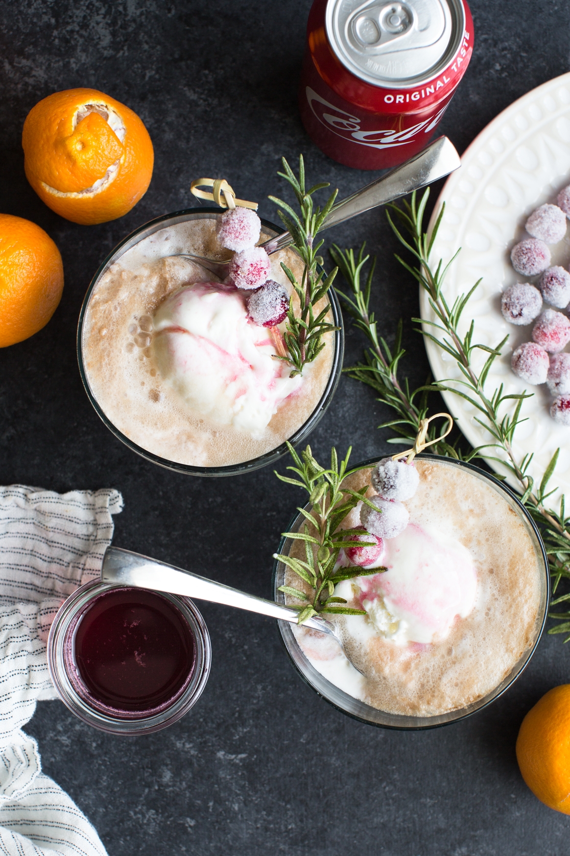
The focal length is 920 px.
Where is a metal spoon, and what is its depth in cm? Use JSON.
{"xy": [368, 196], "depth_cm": 36.9}
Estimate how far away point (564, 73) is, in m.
0.454
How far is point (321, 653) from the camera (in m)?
0.398
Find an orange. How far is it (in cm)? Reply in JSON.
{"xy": [86, 156], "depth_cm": 38.6}
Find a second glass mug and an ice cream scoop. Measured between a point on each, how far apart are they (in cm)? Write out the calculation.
Second glass mug: at (231, 466), depth ≈ 38.6 cm
Ice cream scoop: at (221, 358), depth ≈ 37.3 cm
Difference in the image plane ≈ 4.5 cm
Depth difference = 38.6 - 37.3 = 1.3 cm
Total distance = √(difference in the image plane² + depth difference²) = √(4.5² + 1.3²) = 4.7 cm
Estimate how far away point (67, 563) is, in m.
0.445
